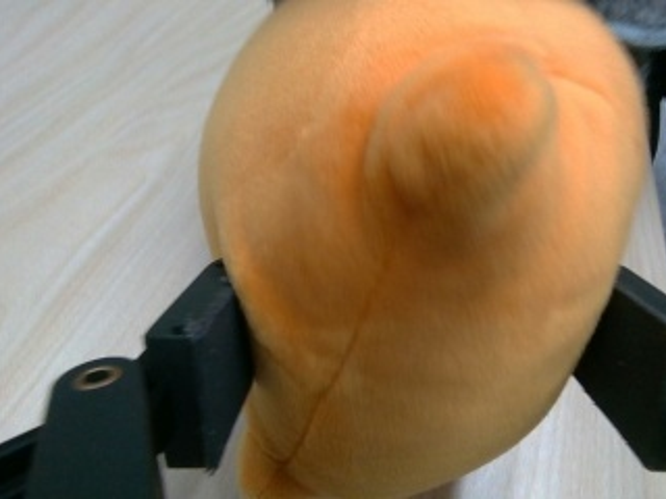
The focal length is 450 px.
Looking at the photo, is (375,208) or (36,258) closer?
(375,208)

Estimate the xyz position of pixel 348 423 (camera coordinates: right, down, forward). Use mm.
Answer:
(3, 29, 74)

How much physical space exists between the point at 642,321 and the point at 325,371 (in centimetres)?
5.2

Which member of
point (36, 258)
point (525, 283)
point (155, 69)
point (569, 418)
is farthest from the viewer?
point (155, 69)

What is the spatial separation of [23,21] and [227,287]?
0.957 feet

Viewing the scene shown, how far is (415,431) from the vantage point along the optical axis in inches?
2.79

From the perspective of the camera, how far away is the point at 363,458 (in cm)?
7.6

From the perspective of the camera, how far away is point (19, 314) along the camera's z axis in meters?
0.16

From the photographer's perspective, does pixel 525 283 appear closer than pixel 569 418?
Yes

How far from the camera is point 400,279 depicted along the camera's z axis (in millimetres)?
64

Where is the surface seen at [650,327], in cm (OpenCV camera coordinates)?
(5.1, 1.3, 6.8)

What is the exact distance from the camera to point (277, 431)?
0.08 meters

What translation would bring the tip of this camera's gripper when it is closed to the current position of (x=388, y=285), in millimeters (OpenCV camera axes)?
(-12, -1, -47)

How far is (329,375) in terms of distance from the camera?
0.236ft

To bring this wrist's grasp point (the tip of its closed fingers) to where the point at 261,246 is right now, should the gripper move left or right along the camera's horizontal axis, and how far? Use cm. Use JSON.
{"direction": "left", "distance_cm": 3.1}

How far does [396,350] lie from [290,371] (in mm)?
19

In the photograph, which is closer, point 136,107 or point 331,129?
point 331,129

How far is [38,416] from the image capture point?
0.14 meters

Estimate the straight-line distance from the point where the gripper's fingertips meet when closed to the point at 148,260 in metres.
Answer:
0.11

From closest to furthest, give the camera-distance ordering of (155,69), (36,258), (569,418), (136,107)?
(569,418)
(36,258)
(136,107)
(155,69)

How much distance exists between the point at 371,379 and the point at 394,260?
2.0cm

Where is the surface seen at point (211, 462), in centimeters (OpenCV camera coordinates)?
(-1.9, 3.3, 7.1)

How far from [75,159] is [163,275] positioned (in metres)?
0.08

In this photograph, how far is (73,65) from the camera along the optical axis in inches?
9.95

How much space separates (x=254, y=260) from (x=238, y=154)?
0.02 metres

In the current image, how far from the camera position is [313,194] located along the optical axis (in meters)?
0.07

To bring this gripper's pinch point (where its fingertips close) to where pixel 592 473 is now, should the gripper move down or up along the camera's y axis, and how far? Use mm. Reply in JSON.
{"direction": "down", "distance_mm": 63}
